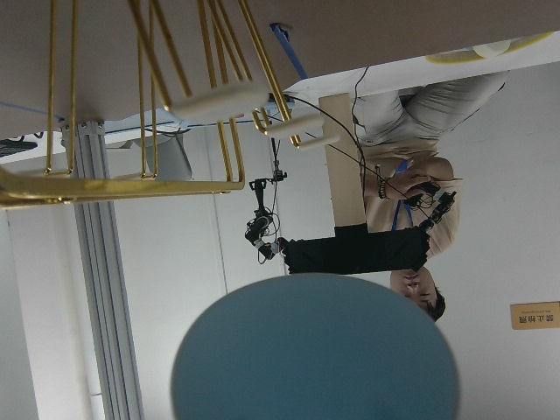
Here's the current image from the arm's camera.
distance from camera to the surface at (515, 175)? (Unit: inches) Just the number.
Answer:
90.2
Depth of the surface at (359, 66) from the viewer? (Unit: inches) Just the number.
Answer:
24.1
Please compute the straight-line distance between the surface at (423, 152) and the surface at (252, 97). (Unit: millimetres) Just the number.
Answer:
1629
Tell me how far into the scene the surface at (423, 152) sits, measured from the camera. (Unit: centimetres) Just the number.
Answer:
161.9
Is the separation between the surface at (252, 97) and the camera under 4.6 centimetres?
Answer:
nope
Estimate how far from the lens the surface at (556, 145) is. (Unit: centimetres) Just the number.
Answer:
222.6
